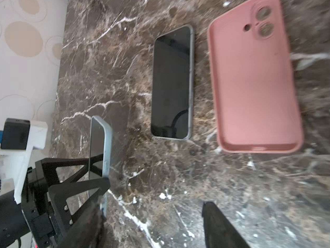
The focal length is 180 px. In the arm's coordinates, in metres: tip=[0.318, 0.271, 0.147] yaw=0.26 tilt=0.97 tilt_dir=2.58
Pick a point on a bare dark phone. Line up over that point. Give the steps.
Bare dark phone: pixel (171, 83)
Going straight down, the gripper lands at: (238, 178)
Offset right in the image: about -0.074 m
Offset up in the image: about 0.113 m
Image right, in the arm's axes = (cos(yaw), sin(yaw)) = (cos(0.26), sin(0.26)) = (0.966, 0.257)
Image up, in the arm's axes = (-sin(yaw), cos(yaw)) = (-0.257, 0.966)
Move = offset right * image right + offset up * image up = -0.074 * (0.966, 0.257) + 0.113 * (-0.257, 0.966) = (-0.101, 0.090) m
Goal = tip + move = (0.318, 0.271) + (-0.101, 0.090) = (0.217, 0.361) m
Length of the move = sqrt((-0.101)^2 + 0.090^2) = 0.135 m
Lined up already (within 0.02 m)? 0.135 >= 0.02, so no
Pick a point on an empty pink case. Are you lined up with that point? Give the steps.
Empty pink case: pixel (254, 78)
Going straight down, the gripper lands at: (238, 178)
Offset right in the image: about 0.028 m
Offset up in the image: about 0.096 m
Image right, in the arm's axes = (cos(yaw), sin(yaw)) = (cos(0.26), sin(0.26)) = (0.966, 0.257)
Image up, in the arm's axes = (-sin(yaw), cos(yaw)) = (-0.257, 0.966)
Move = offset right * image right + offset up * image up = 0.028 * (0.966, 0.257) + 0.096 * (-0.257, 0.966) = (0.002, 0.100) m
Goal = tip + move = (0.318, 0.271) + (0.002, 0.100) = (0.320, 0.371) m
Length of the move = sqrt(0.002^2 + 0.100^2) = 0.100 m
Lined up (within 0.02 m)? 0.100 >= 0.02, so no
